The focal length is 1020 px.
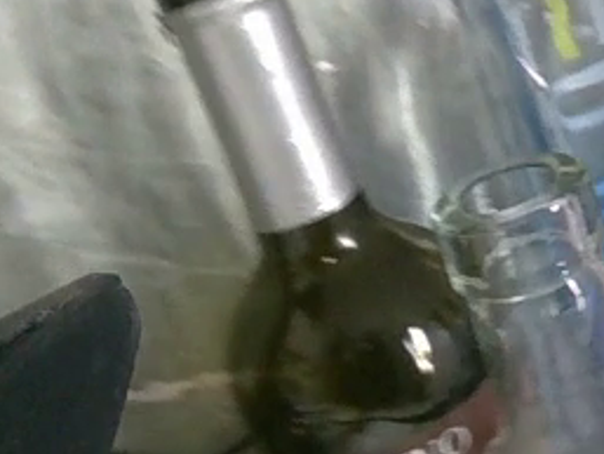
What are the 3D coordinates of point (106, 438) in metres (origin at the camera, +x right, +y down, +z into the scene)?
(-0.026, 0.028, 0.145)

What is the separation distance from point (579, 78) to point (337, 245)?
8.0 centimetres

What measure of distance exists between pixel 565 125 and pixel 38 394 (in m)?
0.183

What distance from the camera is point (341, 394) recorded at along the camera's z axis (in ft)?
0.814

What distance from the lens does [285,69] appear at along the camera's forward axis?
0.240 metres

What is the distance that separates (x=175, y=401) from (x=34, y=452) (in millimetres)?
193

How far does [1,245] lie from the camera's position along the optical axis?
28.7 cm

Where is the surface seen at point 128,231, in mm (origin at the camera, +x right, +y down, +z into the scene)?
(-47, 1, 299)

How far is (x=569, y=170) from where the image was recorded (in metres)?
0.182

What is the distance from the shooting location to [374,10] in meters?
0.314

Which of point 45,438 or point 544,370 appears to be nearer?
point 45,438

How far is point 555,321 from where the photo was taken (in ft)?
0.589

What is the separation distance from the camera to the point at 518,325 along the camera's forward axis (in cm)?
18.1

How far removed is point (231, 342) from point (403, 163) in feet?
0.300

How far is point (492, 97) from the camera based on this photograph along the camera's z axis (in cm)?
33.5

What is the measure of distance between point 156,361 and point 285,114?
100mm

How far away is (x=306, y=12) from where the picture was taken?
1.004 feet

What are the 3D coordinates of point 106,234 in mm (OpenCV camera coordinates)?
(-53, 1, 297)

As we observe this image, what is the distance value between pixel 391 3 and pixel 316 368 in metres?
0.125
